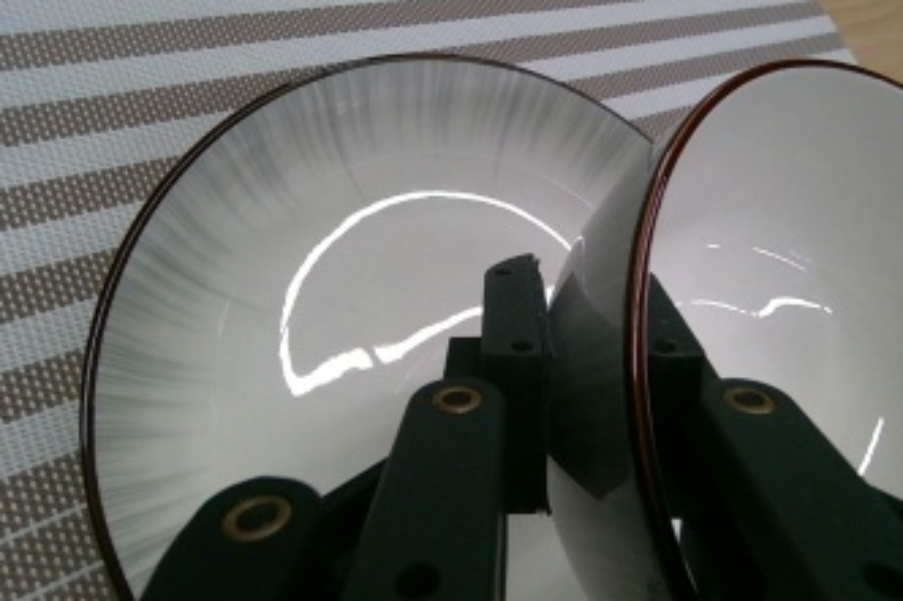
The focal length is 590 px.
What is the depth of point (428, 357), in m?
0.169
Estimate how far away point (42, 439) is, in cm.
13.0
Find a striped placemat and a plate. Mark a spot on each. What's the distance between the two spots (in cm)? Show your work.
Striped placemat: at (107, 44), depth ≈ 16.6 cm
Plate: at (412, 169), depth ≈ 17.8 cm
Offset in the image plane ≈ 9.1 cm
Depth offset = 17.8 - 16.6 = 1.2 cm
Straight-line distance = √(offset in the image plane² + depth offset²) = √(9.1² + 1.2²) = 9.2 cm
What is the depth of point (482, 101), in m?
0.181
